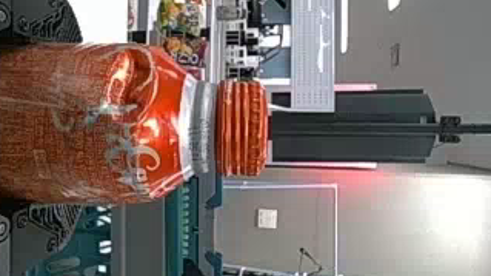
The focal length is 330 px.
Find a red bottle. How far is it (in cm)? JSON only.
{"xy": [56, 124], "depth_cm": 12.7}
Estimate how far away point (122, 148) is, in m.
0.123
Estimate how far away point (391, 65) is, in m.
3.804
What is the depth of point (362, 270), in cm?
214.6
